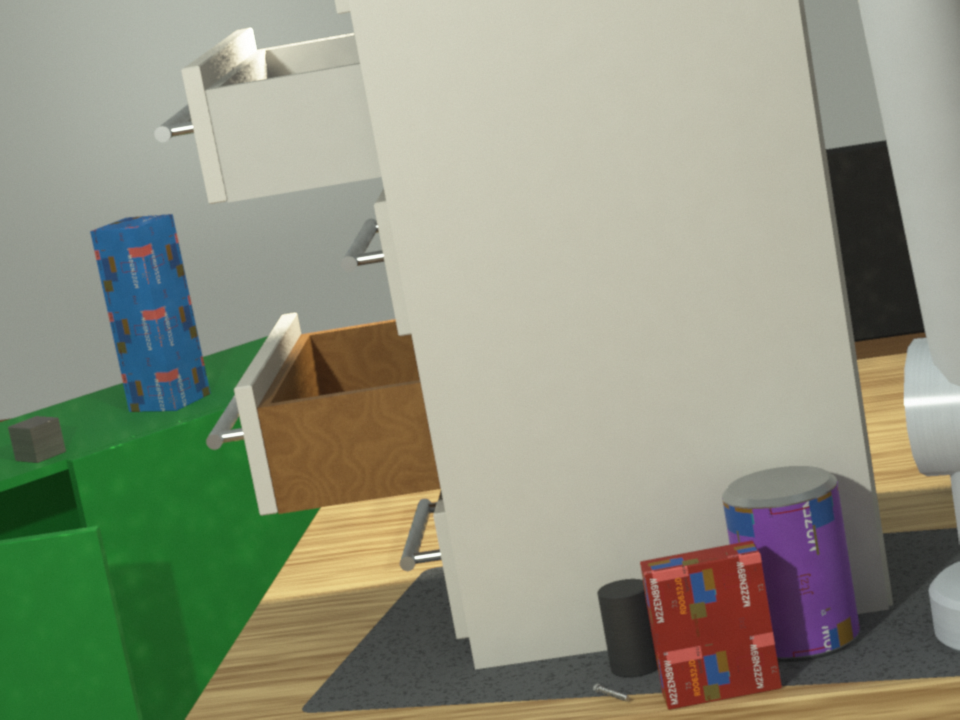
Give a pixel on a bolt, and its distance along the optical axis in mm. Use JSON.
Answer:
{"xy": [609, 692], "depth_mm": 1592}

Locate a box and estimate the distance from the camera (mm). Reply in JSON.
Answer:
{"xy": [711, 624], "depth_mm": 1545}

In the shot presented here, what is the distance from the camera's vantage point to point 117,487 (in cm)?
272.7

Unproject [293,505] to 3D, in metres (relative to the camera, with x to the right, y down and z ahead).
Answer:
(-0.126, 0.098, 1.694)

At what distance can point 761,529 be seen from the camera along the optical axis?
62.03 inches

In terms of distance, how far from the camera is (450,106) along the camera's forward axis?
1598 mm

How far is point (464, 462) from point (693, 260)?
0.664ft

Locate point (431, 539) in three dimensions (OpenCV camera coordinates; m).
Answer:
(-0.039, 0.143, 1.996)

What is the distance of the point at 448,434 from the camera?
5.415ft

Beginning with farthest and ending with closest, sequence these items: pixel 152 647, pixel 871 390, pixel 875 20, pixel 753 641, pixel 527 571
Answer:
1. pixel 152 647
2. pixel 871 390
3. pixel 527 571
4. pixel 753 641
5. pixel 875 20

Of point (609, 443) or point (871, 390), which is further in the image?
point (871, 390)

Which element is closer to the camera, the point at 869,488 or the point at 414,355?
the point at 869,488

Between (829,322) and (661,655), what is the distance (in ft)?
0.80

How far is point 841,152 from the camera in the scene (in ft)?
10.92

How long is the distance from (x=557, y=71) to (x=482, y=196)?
0.308 feet

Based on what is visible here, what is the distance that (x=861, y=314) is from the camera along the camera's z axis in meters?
3.38

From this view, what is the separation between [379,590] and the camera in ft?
6.21

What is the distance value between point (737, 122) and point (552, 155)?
0.391 feet

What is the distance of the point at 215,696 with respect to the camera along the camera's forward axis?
172.9 cm
